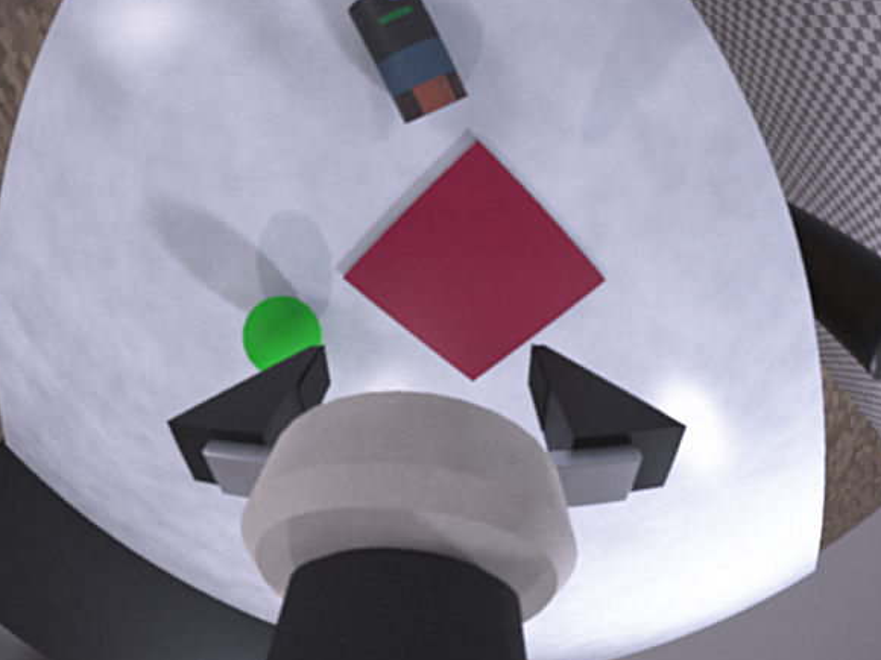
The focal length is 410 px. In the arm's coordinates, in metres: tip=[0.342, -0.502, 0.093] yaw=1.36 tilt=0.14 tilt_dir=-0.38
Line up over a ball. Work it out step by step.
Ball: at (278, 330)
Spot straight below the gripper: (436, 290)
Gap right in the image ≈ -0.068 m
Gap up in the image ≈ -0.003 m
Image right, in the arm's axes = (cos(yaw), sin(yaw)) = (cos(1.36), sin(1.36)) = (0.209, 0.978)
Image up, in the arm's axes = (-sin(yaw), cos(yaw)) = (-0.978, 0.209)
Move = gap right × image right + gap up × image up = -0.068 × (0.209, 0.978) + (-0.003) × (-0.978, 0.209) = (-0.011, -0.067) m
Target = tip + move = (0.342, -0.502) + (-0.011, -0.067) = (0.331, -0.569) m
Length of the move = √((-0.011)² + (-0.067)²) = 0.068 m
Lined up before the move (within 0.02 m)? 0.068 ≥ 0.02, so no
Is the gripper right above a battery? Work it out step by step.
Battery: at (407, 49)
Spot straight below the gripper: (436, 290)
Gap right in the image ≈ -0.007 m
Gap up in the image ≈ 0.104 m
Image right, in the arm's axes = (cos(yaw), sin(yaw)) = (cos(1.36), sin(1.36)) = (0.209, 0.978)
Image up, in the arm's axes = (-sin(yaw), cos(yaw)) = (-0.978, 0.209)
Move = gap right × image right + gap up × image up = -0.007 × (0.209, 0.978) + 0.104 × (-0.978, 0.209) = (-0.103, 0.015) m
Target = tip + move = (0.342, -0.502) + (-0.103, 0.015) = (0.239, -0.487) m
Length of the move = √((-0.103)² + 0.015²) = 0.104 m
Lined up (within 0.02 m)? 0.104 ≥ 0.02, so no
